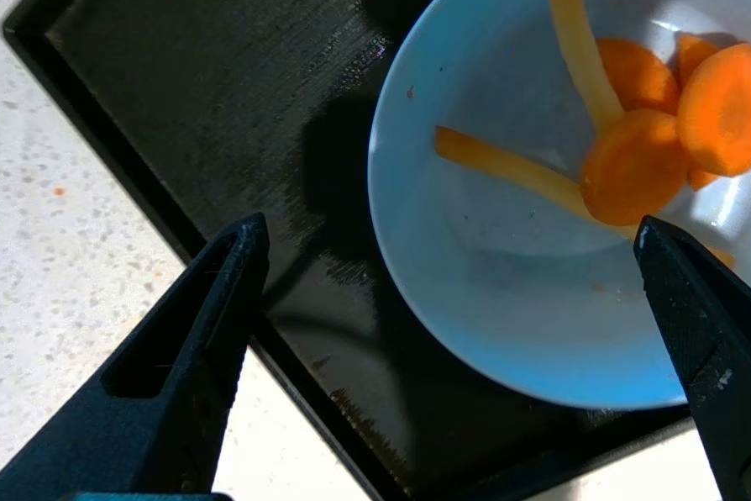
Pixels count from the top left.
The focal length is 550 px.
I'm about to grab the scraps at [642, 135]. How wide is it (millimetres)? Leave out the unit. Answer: 28
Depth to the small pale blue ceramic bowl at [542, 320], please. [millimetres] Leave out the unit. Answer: 171
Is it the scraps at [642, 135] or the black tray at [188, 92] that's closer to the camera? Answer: scraps
